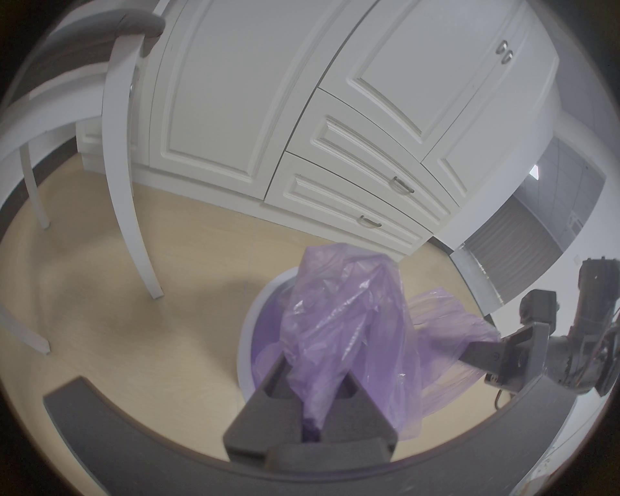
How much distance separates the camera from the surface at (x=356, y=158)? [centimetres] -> 44.3
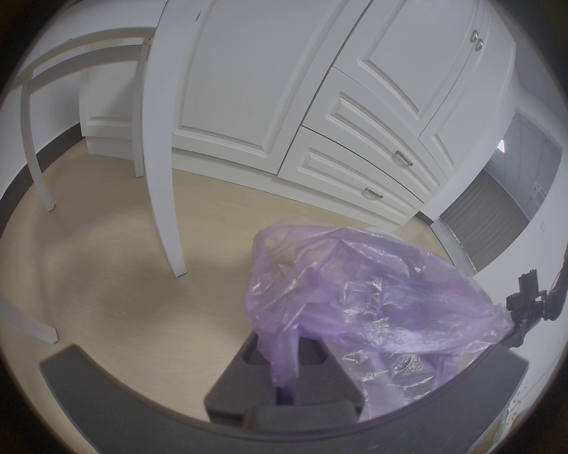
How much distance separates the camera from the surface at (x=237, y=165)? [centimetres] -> 46.9
